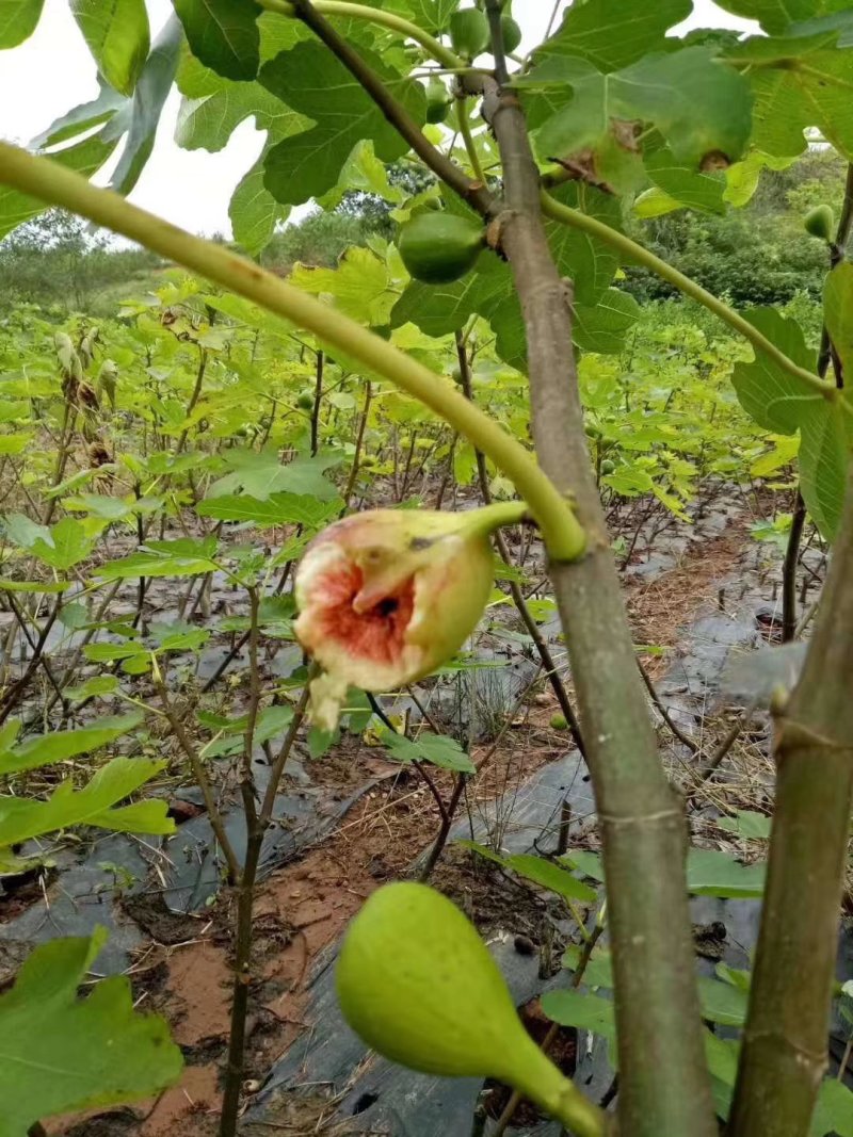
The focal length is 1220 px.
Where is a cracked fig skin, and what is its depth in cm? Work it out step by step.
Position in the image: (391, 596)
Opposite edges: (311, 682), (521, 503)
Size in pixels = √((521 - 311)² + (682 - 503)²) = 276 px
Real size ≈ 7.6 cm
Distance = focal length × real size / size in pixels = 1220 × 7.6 / 276 = 33.6 cm
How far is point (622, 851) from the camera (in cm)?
29.1
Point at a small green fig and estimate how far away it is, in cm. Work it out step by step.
Position in the image: (440, 246)
Opposite edges: (401, 254), (484, 239)
Size in pixels = √((484 - 401)² + (254 - 239)²) = 84 px
Real size ≈ 3.1 cm
Distance = focal length × real size / size in pixels = 1220 × 3.1 / 84 = 45.0 cm
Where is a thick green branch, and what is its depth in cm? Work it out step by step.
Position in the image: (682, 287)
Opposite edges: (544, 191), (835, 391)
Size in pixels = √((835 - 544)² + (391 - 191)²) = 353 px
Real size ≈ 13.5 cm
Distance = focal length × real size / size in pixels = 1220 × 13.5 / 353 = 46.7 cm
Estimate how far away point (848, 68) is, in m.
0.499
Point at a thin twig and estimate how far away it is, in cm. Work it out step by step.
Position in the image: (199, 776)
Opposite edges: (154, 666), (238, 878)
Size in pixels = √((238 - 154)² + (878 - 666)²) = 228 px
Real size ≈ 15.3 cm
Distance = focal length × real size / size in pixels = 1220 × 15.3 / 228 = 81.9 cm
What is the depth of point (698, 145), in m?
0.397
